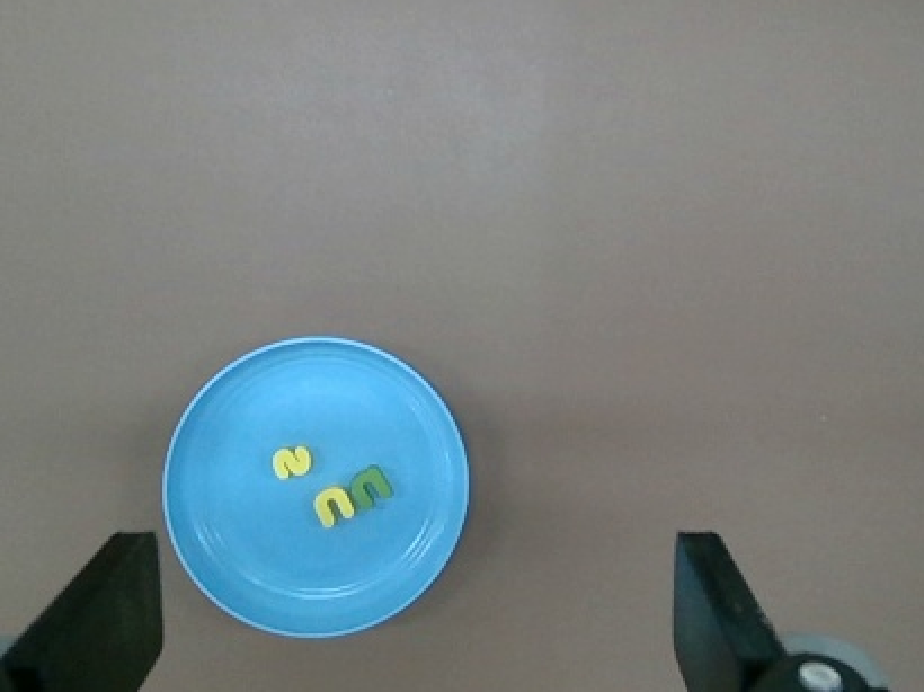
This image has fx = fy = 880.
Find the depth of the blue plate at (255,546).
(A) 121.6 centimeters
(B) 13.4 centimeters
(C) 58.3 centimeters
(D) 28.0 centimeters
C
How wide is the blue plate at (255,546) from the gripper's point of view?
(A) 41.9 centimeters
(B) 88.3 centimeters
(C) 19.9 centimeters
C
